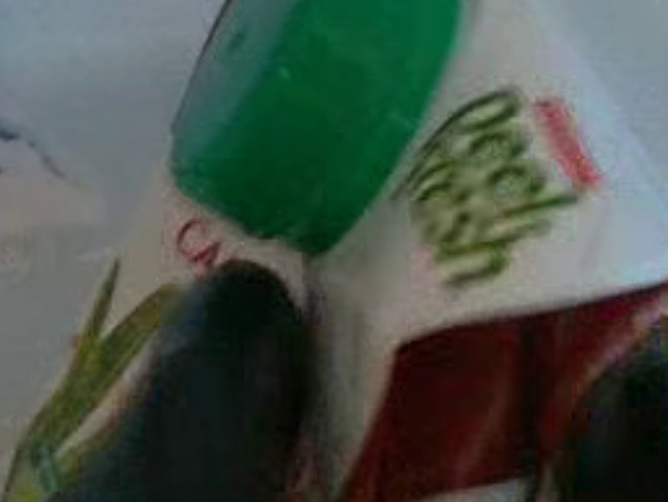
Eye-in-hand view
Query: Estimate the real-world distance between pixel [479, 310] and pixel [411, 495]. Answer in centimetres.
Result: 1.8 cm
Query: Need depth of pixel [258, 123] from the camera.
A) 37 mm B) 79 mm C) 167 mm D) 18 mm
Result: B) 79 mm
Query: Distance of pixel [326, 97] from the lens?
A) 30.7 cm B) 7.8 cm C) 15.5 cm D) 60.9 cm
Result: B) 7.8 cm
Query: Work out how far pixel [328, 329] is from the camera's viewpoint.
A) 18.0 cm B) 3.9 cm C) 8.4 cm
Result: C) 8.4 cm
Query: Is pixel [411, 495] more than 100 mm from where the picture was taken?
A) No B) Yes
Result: A) No
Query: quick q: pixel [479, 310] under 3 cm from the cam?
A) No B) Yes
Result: A) No
